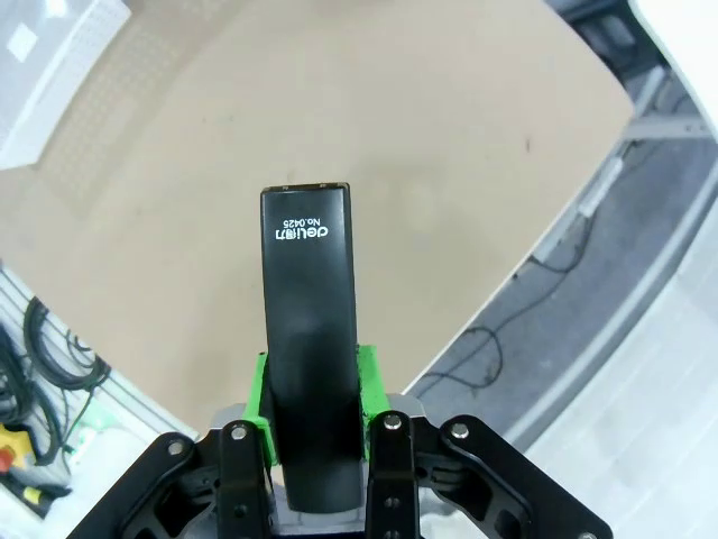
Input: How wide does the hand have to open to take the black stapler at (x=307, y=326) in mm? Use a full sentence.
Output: Width-wise, the black stapler at (x=307, y=326) comes in at 29 millimeters.
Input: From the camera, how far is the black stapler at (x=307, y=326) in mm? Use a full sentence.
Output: The depth of the black stapler at (x=307, y=326) is 128 millimeters.
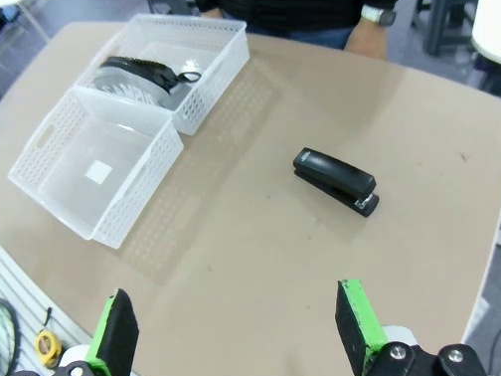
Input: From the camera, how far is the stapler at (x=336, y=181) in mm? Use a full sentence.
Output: The depth of the stapler at (x=336, y=181) is 427 millimeters.
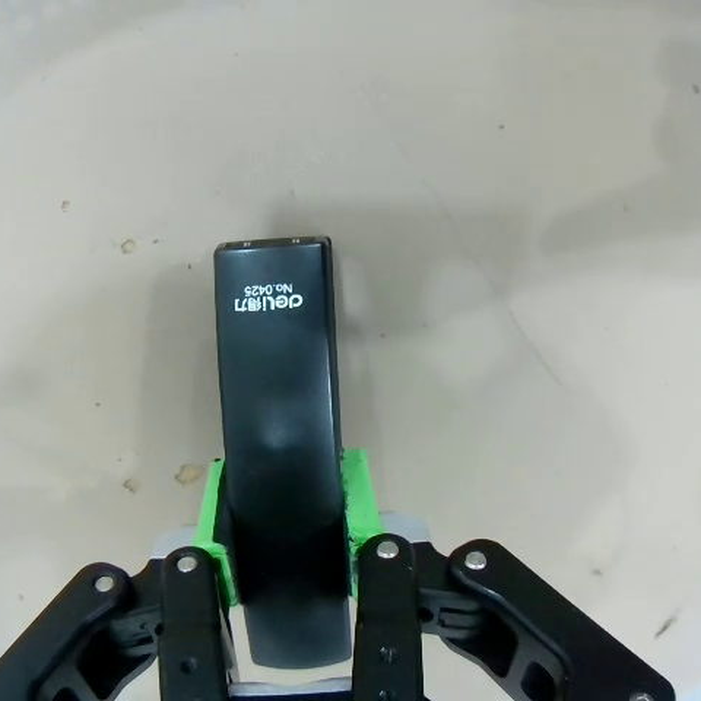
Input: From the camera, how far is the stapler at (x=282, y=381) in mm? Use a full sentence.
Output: The depth of the stapler at (x=282, y=381) is 126 millimeters.
